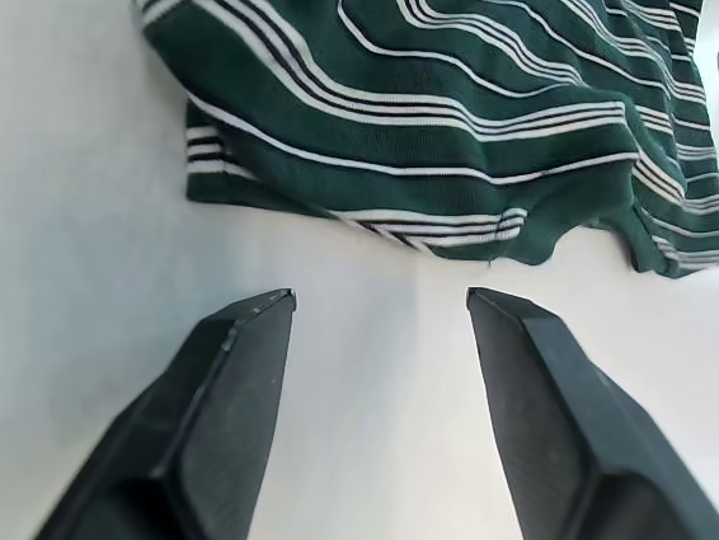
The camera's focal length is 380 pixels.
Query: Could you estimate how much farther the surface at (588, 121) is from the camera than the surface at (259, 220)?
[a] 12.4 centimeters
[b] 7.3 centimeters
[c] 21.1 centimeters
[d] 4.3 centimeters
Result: d
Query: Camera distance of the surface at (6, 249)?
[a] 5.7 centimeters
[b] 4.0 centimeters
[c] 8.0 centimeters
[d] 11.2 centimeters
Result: c
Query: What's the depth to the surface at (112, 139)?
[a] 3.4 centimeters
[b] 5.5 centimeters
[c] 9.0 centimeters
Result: c
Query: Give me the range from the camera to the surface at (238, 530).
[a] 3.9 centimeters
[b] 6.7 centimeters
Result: b
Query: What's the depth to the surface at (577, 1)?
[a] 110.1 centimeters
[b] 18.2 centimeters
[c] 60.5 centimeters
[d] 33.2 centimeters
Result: b
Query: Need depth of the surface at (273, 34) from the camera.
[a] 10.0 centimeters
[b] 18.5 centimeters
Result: a
